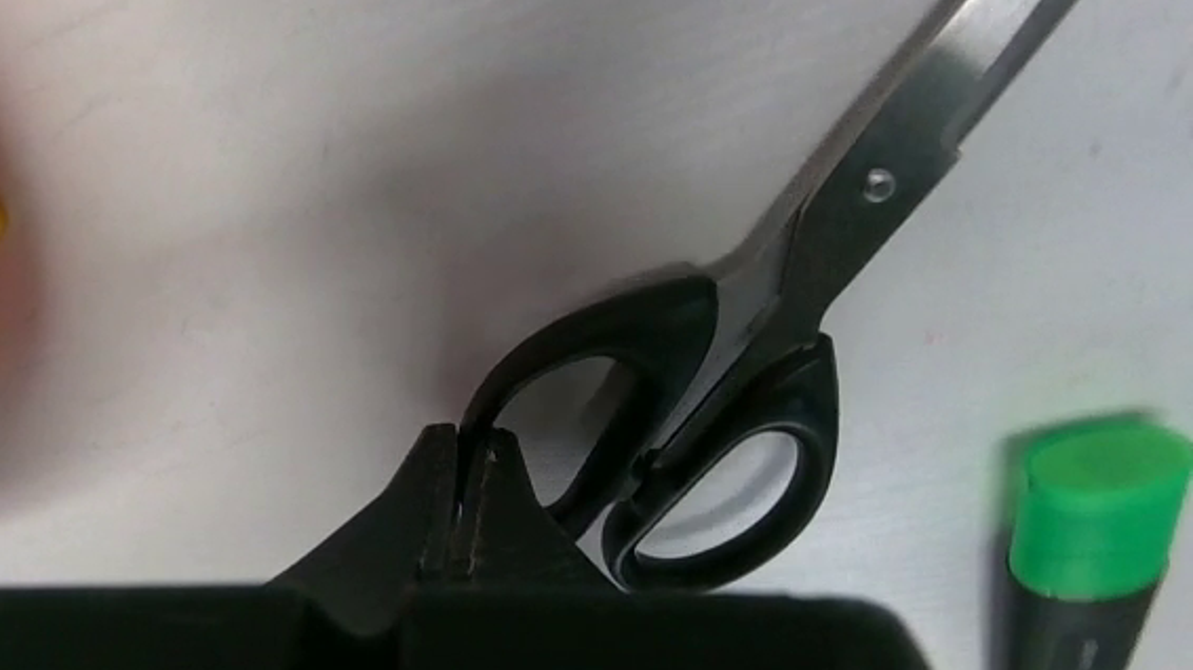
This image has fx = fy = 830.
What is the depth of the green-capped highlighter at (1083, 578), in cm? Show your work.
Physical span ≈ 2.7 cm
Edges: (1009, 559), (1152, 596)
Apparent span = √((1152 - 1009)² + (596 - 559)²) = 148 px
Depth = focal length × physical span / apparent span = 830 × 2.7 / 148 = 15.1 cm
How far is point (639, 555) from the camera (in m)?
0.17
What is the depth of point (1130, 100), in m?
0.11
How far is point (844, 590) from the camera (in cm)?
18.4
